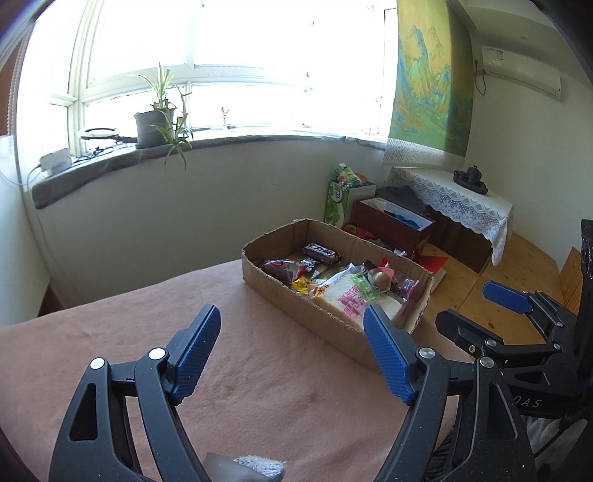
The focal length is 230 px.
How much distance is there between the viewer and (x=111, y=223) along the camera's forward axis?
537 millimetres

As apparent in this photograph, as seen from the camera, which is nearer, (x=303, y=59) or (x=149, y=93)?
(x=149, y=93)

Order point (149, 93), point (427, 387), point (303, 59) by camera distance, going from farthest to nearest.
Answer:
point (303, 59)
point (149, 93)
point (427, 387)

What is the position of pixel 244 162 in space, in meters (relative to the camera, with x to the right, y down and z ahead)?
(-0.159, -0.276, 0.716)

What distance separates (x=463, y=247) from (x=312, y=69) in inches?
65.95

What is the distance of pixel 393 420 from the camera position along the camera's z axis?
0.17 m

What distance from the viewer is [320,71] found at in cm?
139.7

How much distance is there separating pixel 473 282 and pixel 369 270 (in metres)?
0.85

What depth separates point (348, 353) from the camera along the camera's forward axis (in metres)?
0.25

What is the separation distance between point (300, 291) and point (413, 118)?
1248mm

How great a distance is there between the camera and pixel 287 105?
1.43m

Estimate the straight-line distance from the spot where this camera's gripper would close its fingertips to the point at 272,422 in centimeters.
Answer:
15.3

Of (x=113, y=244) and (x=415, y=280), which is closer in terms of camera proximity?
(x=415, y=280)

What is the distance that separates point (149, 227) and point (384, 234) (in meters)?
0.84

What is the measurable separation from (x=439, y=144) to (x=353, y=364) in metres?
1.67

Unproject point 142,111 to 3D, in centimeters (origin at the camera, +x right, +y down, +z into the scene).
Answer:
(-44.6, -39.8, 47.9)

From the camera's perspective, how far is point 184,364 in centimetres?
6.9

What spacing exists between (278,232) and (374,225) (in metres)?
0.60

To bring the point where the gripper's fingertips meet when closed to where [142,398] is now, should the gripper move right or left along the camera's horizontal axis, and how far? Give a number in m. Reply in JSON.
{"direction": "left", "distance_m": 0.046}

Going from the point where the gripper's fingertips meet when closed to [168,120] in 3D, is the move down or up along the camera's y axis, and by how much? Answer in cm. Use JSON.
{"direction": "up", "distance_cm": 33.7}

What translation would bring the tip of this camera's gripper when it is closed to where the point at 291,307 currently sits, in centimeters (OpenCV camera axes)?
(0.0, 4.5, 15.5)

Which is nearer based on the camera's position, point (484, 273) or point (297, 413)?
point (297, 413)

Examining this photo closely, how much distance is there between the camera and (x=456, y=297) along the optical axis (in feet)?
2.29

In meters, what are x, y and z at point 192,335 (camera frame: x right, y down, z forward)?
(-0.042, 0.038, 0.084)

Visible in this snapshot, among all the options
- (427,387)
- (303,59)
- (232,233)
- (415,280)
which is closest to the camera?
(427,387)

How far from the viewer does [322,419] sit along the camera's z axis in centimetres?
18.3

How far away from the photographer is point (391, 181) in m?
1.16
